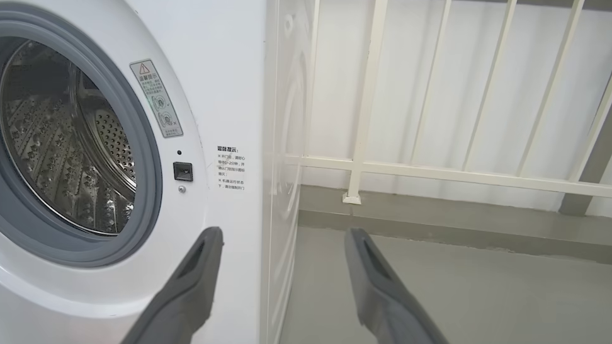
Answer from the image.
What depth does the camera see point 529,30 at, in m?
Roughly 1.20 metres from the viewpoint.
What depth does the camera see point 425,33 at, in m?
Somewhere near 1.22 metres.
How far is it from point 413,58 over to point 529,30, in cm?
That's roughly 39 centimetres.
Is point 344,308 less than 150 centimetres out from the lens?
yes
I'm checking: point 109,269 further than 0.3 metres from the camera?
yes
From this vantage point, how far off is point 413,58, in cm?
124 centimetres from the camera.
